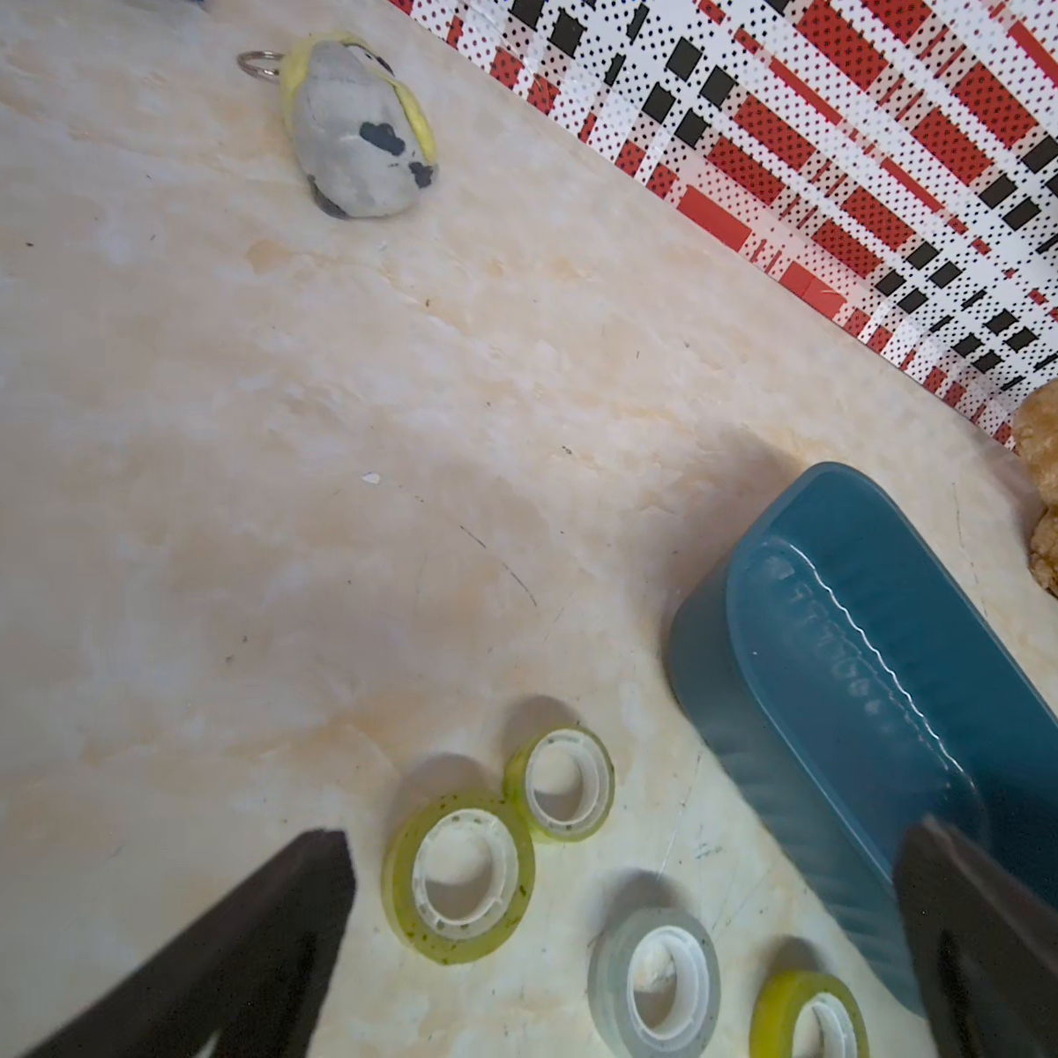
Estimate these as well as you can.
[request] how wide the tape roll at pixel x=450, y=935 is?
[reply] Approximately 49 millimeters.
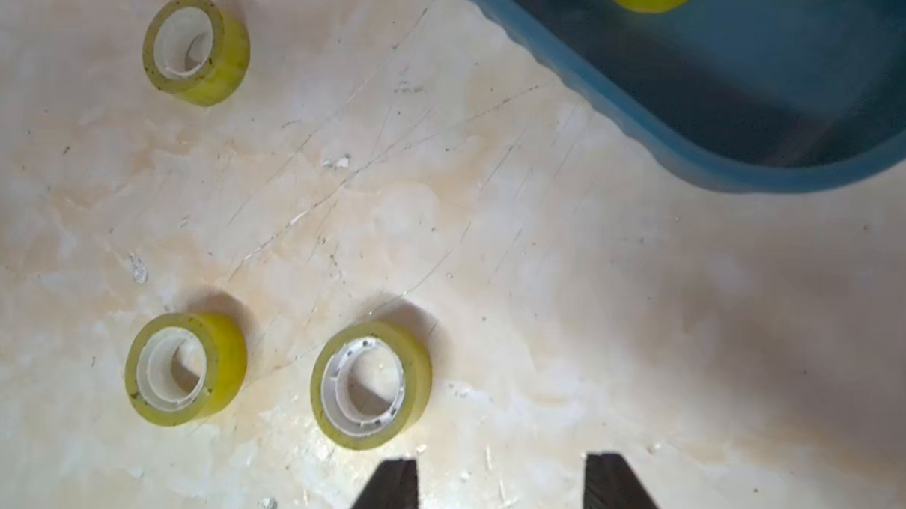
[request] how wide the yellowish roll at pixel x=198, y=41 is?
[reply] Approximately 53 millimeters.
